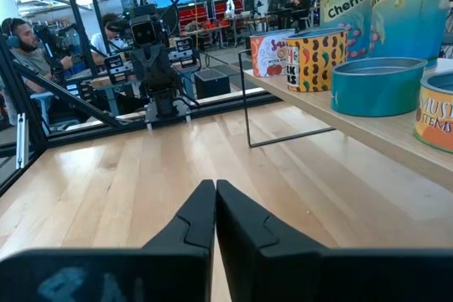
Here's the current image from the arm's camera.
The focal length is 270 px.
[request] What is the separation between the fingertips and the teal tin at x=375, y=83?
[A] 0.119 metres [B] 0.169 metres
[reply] B
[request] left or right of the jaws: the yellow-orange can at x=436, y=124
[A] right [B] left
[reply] A
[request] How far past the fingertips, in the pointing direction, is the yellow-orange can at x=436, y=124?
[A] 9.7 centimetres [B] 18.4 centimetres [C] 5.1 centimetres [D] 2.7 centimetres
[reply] C
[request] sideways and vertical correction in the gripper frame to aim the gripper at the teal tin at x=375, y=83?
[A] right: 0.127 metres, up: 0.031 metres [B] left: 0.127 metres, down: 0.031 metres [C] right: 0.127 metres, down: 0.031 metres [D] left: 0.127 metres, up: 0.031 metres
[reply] A
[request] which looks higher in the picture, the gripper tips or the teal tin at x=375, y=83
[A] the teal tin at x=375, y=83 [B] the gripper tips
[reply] A
